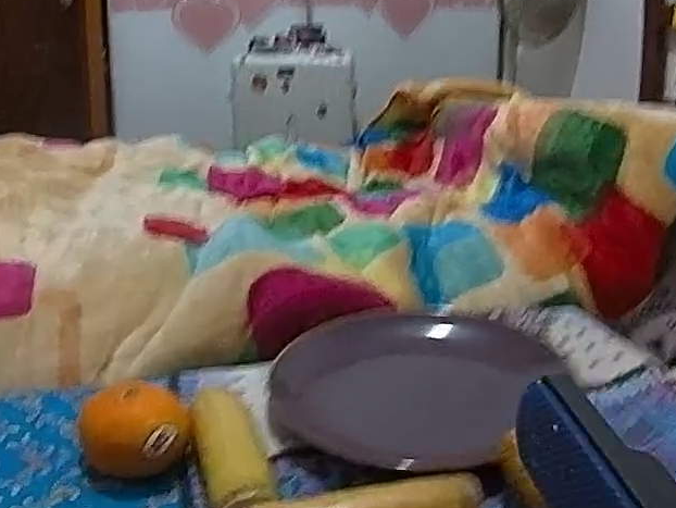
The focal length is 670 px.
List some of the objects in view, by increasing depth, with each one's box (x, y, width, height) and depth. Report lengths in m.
orange fruit: [78, 381, 113, 98], 0.335 m
dark round plate: [271, 312, 294, 160], 0.412 m
white storage box: [231, 46, 125, 102], 1.925 m

